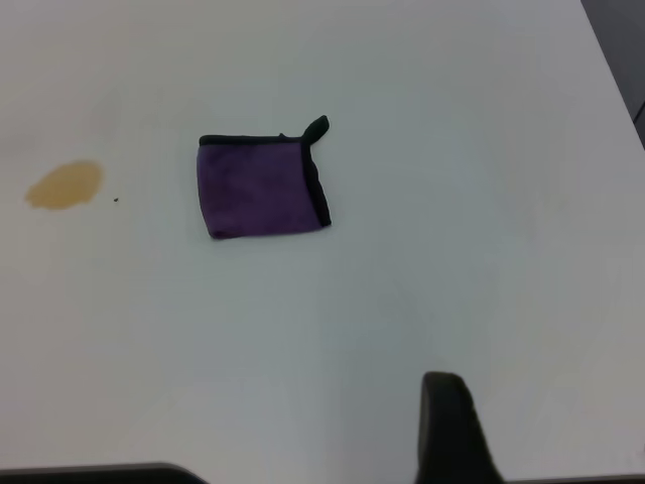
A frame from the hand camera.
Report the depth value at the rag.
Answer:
Approx. 22.8 inches.
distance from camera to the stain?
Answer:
Approx. 23.4 inches.
